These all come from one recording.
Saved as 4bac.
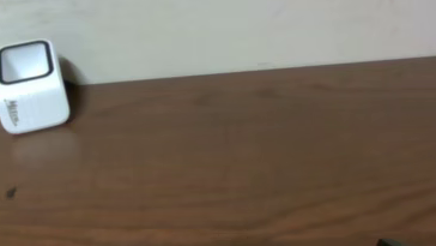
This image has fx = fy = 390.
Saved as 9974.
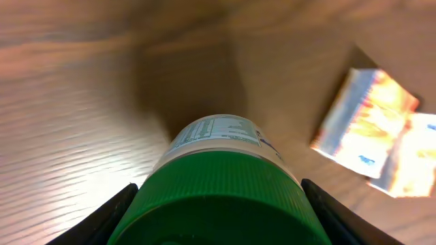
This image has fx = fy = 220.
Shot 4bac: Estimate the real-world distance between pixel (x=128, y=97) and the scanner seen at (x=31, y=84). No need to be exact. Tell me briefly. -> They're about 14 cm apart.
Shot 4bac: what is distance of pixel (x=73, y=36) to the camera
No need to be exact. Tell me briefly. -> Roughly 56 cm.
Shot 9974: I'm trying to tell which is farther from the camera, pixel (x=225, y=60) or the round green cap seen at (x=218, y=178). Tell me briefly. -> Pixel (x=225, y=60) sits farther back.
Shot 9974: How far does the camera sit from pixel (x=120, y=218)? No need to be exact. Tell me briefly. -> Somewhere near 7 cm.
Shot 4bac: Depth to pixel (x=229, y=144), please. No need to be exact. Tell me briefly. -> I'd say 44 cm.
